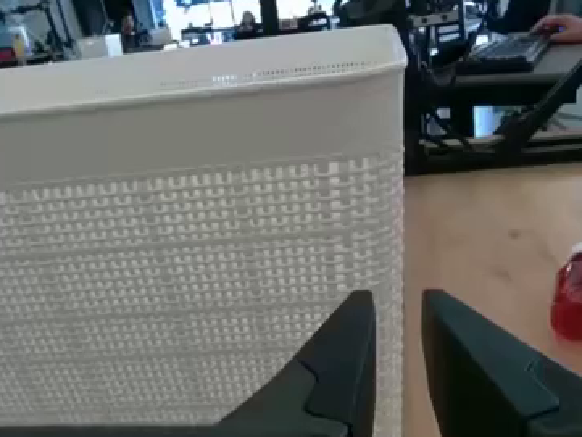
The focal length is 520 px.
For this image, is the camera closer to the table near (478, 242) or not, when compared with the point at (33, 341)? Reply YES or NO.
NO
